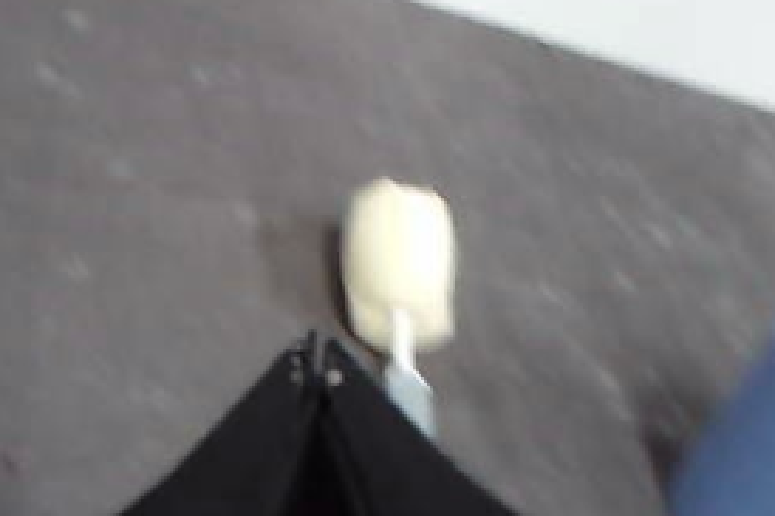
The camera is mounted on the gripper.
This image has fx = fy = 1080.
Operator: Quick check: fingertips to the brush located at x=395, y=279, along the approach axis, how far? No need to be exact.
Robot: 13 inches.
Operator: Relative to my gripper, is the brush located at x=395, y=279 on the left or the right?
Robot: Right.
